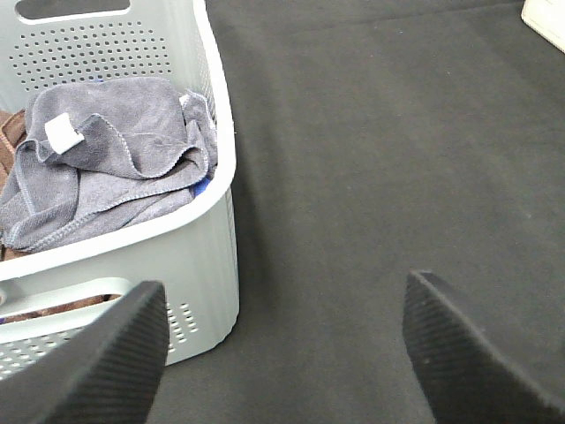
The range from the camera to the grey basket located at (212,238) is 252 millimeters.
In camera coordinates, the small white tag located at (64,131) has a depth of 370 millimeters.
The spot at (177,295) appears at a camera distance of 270 millimeters.
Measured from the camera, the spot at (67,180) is 402 millimeters away.
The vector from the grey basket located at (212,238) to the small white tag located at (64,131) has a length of 201 millimeters.
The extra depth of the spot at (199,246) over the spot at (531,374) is 174 millimeters.
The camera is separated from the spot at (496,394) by 75 millimeters.
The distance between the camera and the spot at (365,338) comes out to 369 millimeters.
